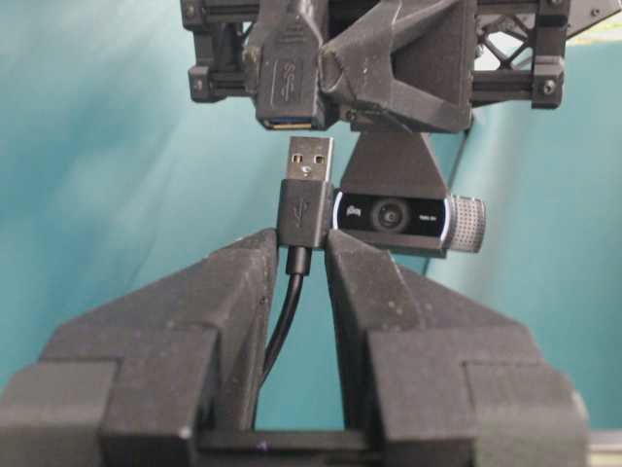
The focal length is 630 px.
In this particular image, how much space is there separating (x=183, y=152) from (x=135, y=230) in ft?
0.197

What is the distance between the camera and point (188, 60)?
382mm

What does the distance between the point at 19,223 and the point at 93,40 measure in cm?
10.1

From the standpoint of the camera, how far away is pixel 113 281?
1.117 ft

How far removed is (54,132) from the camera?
0.304 meters

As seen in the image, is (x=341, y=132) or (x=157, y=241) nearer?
(x=157, y=241)

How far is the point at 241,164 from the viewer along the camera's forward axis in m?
0.434

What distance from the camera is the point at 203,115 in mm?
396

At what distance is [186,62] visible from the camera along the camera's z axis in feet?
1.249

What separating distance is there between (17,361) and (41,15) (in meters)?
0.161

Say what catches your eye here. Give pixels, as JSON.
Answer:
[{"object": "socket connector", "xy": [289, 88]}, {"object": "plug", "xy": [309, 159]}, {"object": "silvery ring", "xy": [400, 217]}]

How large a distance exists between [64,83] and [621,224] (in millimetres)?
681

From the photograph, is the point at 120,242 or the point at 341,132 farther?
the point at 341,132

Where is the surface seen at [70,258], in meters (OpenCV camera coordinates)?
(-0.118, 0.008, 0.316)

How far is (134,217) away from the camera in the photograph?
0.351m

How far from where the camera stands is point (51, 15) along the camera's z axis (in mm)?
298

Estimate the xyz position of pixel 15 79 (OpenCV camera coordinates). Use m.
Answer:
(-0.131, -0.073, 0.284)
